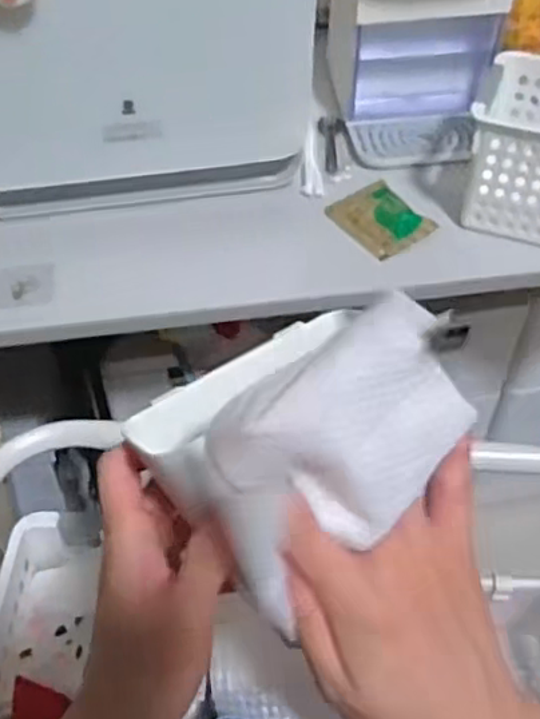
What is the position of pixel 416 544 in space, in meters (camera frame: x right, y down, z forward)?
(0.056, 0.071, 0.292)

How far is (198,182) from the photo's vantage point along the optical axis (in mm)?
822

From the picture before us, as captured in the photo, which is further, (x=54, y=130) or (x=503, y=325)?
(x=503, y=325)

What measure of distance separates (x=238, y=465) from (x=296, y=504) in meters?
0.025

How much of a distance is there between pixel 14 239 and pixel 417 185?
0.412 meters

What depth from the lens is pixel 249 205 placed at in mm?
815

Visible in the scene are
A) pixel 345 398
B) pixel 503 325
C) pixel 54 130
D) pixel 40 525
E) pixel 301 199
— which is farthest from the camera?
pixel 503 325

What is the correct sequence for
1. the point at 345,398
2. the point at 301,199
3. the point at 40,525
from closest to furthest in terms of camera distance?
the point at 345,398, the point at 40,525, the point at 301,199

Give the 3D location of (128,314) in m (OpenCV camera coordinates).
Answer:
(-0.133, -0.040, 0.732)

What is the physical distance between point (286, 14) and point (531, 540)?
0.843 meters

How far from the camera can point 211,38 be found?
0.691 meters

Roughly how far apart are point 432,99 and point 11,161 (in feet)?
1.499

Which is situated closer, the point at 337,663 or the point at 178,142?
the point at 337,663

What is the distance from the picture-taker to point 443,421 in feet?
0.888

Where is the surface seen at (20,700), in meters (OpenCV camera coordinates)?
(-0.143, 0.195, 0.415)

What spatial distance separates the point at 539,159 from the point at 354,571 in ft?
1.775

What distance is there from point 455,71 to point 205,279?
1.301 feet

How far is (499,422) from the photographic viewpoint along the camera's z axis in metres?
1.202

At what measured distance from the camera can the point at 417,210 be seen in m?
0.805

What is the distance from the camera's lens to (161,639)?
11.03 inches

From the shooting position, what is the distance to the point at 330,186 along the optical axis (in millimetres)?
827

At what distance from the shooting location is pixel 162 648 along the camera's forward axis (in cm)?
28.1

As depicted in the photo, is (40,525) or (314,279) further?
(314,279)
